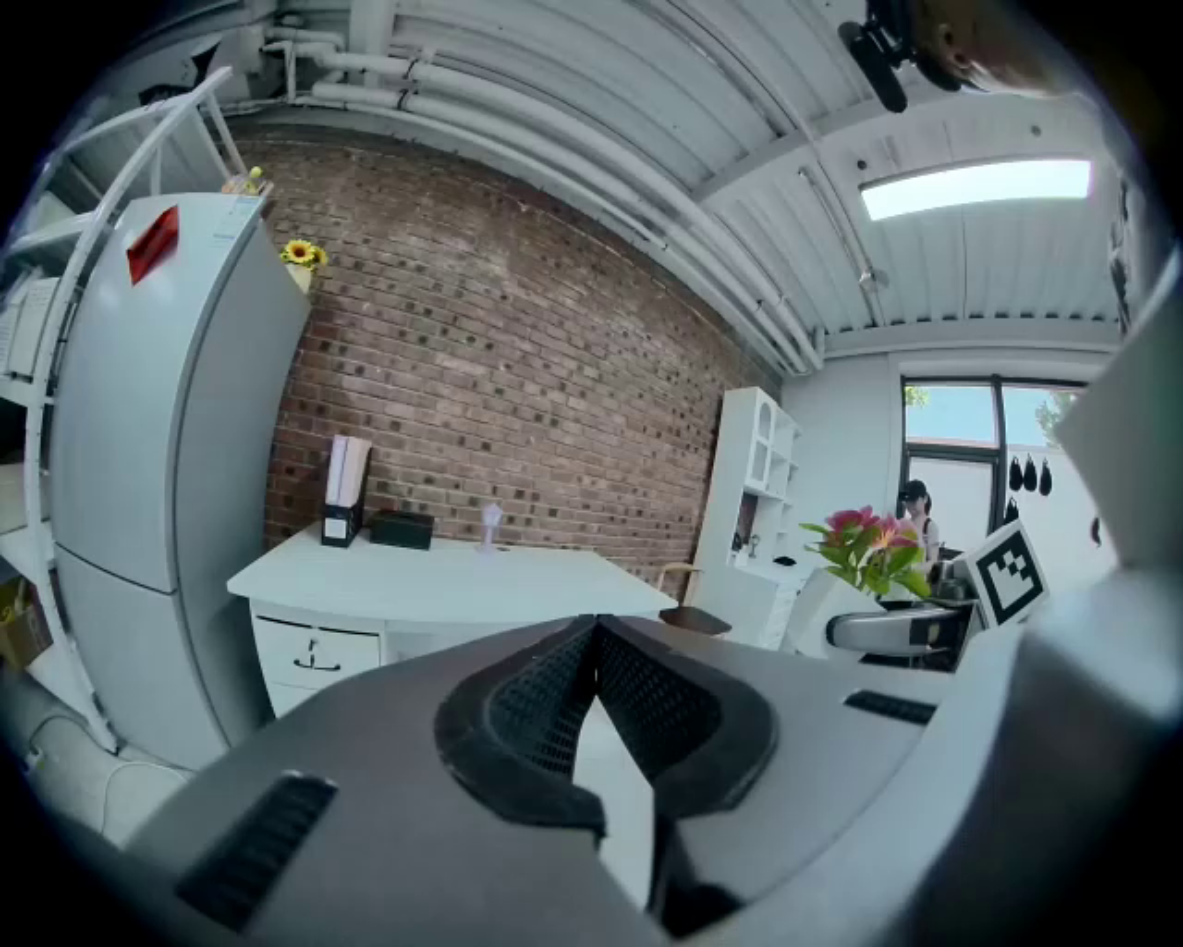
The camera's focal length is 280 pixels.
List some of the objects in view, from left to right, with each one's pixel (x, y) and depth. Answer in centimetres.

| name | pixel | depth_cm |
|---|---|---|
| black file holder | [353, 515] | 71.8 |
| black box | [390, 528] | 79.4 |
| wooden chair | [684, 616] | 149.3 |
| white cabinet | [749, 518] | 213.3 |

